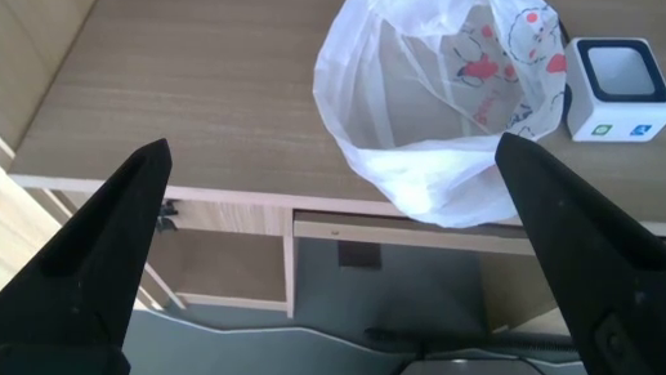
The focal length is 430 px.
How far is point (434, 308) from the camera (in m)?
1.08
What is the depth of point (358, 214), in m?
0.54
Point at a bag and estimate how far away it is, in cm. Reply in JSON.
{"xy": [439, 65], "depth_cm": 55.4}
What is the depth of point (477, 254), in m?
1.16
